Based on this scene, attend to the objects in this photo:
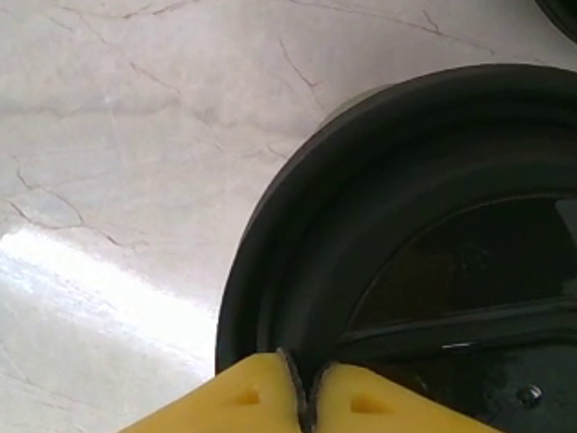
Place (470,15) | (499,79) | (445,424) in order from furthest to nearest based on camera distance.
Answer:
(470,15), (499,79), (445,424)

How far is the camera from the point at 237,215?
0.22m

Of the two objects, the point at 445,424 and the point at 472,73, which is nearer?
the point at 445,424

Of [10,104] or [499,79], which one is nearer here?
[499,79]

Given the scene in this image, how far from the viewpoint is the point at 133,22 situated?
20.0 cm

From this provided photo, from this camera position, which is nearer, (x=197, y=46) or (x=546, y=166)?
(x=546, y=166)

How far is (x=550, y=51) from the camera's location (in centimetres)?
20.2

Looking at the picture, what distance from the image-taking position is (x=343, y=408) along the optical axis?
0.08m

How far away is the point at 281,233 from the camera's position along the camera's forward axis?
0.10 m

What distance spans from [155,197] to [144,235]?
1.3 centimetres

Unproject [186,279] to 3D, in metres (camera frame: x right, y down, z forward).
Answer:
(-0.031, 0.019, 0.223)

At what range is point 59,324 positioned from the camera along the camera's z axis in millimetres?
228

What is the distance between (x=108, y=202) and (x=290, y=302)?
0.13m

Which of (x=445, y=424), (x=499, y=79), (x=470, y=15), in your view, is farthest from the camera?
(x=470, y=15)

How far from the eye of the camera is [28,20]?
7.89 inches

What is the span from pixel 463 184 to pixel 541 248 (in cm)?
1.4

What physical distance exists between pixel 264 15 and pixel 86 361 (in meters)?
0.12

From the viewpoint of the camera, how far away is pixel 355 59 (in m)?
0.20

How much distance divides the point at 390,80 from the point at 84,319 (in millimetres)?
119

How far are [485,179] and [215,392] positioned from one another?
0.04 m

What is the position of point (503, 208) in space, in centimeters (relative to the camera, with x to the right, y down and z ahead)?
(2.7, -0.1, 9.1)

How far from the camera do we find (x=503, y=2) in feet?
0.65

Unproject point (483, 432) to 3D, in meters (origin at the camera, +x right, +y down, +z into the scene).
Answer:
(0.020, 0.022, 0.075)
